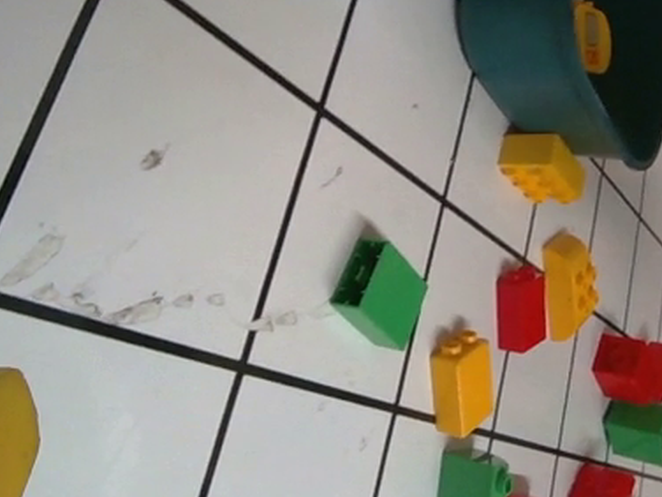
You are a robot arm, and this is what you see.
The yellow brick at column 462, row 358 right or left of gripper?
A: right
B: left

A

Determine whether a 0.1 m forward translation of the gripper moves the fingertips beyond the point level with the green brick at column 379, row 295.
A: No
B: Yes

A

Considering the location of the green brick at column 379, row 295, what displacement along the camera's left/right, up/down and forward/back would the yellow brick at column 462, row 358 need to reach it?
A: right by 0.040 m, down by 0.041 m, back by 0.051 m
B: left by 0.040 m, down by 0.041 m, back by 0.051 m
C: right by 0.040 m, up by 0.041 m, back by 0.051 m
D: left by 0.040 m, up by 0.041 m, back by 0.051 m

D

